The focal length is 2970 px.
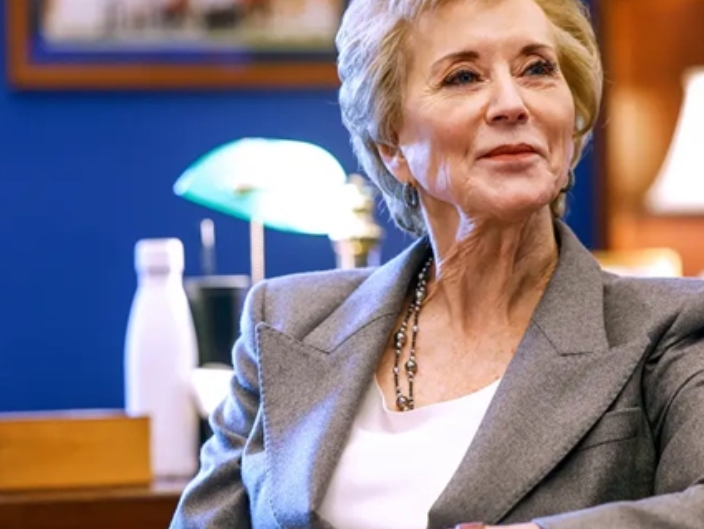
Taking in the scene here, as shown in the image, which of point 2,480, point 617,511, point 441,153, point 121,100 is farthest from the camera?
point 121,100

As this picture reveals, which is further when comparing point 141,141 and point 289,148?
point 141,141

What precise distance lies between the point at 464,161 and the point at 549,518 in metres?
0.62

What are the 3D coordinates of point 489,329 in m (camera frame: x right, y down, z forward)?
(0.16, 0.08, 3.46)

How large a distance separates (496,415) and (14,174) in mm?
3631

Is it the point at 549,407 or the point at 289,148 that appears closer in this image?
the point at 549,407

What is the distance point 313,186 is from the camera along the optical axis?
15.2 ft

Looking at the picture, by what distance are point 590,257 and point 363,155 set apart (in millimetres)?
417

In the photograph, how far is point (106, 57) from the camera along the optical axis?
6774 mm

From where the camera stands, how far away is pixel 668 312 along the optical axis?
3189mm

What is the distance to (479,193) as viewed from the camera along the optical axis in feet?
11.0

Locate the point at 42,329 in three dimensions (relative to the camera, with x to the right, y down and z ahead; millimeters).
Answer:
(-701, 146, 6716)

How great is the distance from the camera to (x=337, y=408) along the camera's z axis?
337cm

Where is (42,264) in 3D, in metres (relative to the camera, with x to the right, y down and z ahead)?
(-0.70, 0.00, 6.72)

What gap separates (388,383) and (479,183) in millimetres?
284

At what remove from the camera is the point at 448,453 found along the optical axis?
10.7 ft

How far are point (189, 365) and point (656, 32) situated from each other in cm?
333

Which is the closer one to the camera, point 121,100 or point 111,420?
point 111,420

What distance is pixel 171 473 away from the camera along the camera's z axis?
14.4 ft

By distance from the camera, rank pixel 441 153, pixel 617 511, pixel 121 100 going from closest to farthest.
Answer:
pixel 617 511, pixel 441 153, pixel 121 100

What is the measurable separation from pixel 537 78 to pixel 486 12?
10cm

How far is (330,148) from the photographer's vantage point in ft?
23.1

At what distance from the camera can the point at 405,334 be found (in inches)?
140
